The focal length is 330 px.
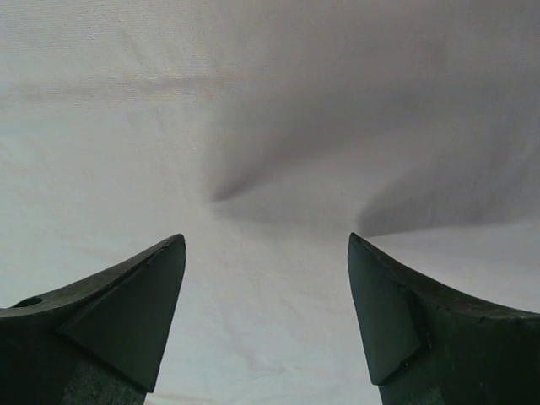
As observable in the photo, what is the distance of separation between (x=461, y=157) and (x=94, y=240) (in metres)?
0.207

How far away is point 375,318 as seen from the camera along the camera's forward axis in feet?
0.345

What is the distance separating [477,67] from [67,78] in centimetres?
15.6

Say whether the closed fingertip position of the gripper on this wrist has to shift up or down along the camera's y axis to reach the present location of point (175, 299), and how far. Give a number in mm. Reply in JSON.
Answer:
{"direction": "down", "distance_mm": 21}

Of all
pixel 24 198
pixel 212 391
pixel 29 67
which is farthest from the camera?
pixel 212 391

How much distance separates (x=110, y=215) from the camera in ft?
0.622

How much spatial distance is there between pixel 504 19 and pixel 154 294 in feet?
0.449

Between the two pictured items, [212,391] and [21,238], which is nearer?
[21,238]

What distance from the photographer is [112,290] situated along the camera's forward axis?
0.279 feet

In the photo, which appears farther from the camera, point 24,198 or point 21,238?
point 21,238

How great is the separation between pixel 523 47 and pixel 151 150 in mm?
144

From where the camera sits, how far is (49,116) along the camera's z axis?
154 millimetres

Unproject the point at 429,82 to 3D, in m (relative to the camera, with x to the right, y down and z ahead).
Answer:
(0.051, -0.039, 0.109)

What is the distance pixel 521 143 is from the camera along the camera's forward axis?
0.114m

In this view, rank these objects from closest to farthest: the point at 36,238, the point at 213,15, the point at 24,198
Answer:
the point at 213,15 < the point at 24,198 < the point at 36,238

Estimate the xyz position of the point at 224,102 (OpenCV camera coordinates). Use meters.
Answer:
(-0.020, -0.039, 0.130)

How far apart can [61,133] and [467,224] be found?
0.191 metres

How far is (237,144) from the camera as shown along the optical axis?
0.141 metres

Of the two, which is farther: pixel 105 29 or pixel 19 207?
pixel 19 207

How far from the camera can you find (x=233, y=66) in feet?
0.395

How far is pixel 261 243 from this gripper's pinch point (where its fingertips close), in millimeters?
27

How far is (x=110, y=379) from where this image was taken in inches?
3.30

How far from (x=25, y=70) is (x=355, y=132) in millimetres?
142

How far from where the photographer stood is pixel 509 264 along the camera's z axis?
0.148 metres

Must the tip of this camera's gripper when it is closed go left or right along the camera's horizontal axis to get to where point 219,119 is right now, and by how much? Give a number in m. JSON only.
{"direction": "left", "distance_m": 0.018}

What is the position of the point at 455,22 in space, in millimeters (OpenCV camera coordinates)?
(53, -53, 97)

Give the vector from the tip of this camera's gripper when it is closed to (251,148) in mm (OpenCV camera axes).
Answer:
(-5, -40, -8)
